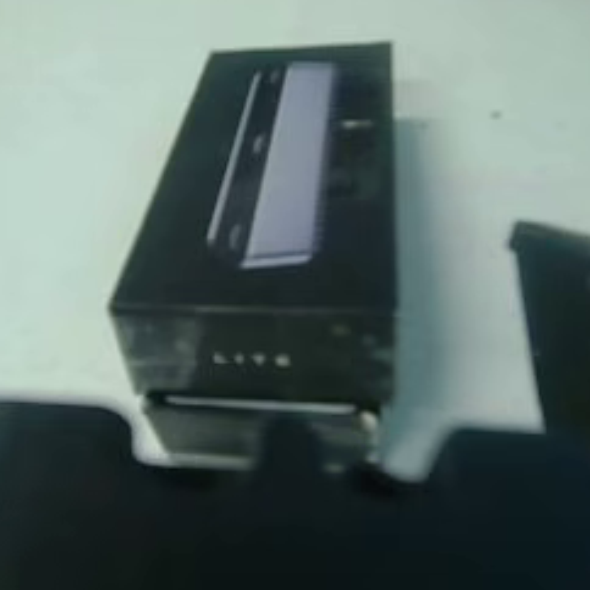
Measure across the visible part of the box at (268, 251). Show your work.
Physical size ≈ 5.3 cm
Edge pixels: (131, 255), (394, 248)
Apparent size = sqrt((394 - 131)^2 + (255 - 248)^2) = 263 px
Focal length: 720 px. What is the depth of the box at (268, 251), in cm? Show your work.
Depth = focal length * physical size / apparent size = 720 * 5.3 / 263 = 14.5 cm
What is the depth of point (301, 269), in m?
0.140
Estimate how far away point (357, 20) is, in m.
0.258
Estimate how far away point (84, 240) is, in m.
0.212
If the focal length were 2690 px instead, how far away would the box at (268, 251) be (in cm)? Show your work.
Depth = focal length * physical size / apparent size = 2690 * 5.3 / 263 = 54.2 cm
